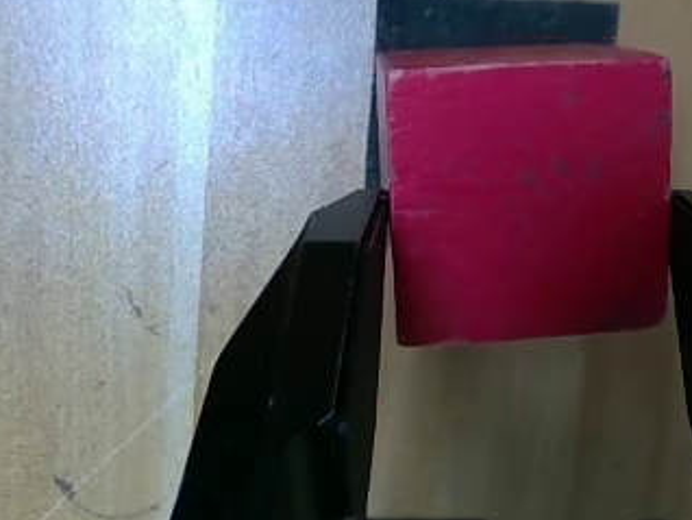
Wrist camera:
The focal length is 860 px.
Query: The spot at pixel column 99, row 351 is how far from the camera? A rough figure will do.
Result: 19 cm
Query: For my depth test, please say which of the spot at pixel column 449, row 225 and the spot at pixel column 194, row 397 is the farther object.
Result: the spot at pixel column 194, row 397
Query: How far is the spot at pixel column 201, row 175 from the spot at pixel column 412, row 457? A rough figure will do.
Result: 7 cm
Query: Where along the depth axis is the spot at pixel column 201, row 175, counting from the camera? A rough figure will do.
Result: 18 cm
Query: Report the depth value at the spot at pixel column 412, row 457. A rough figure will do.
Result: 19 cm
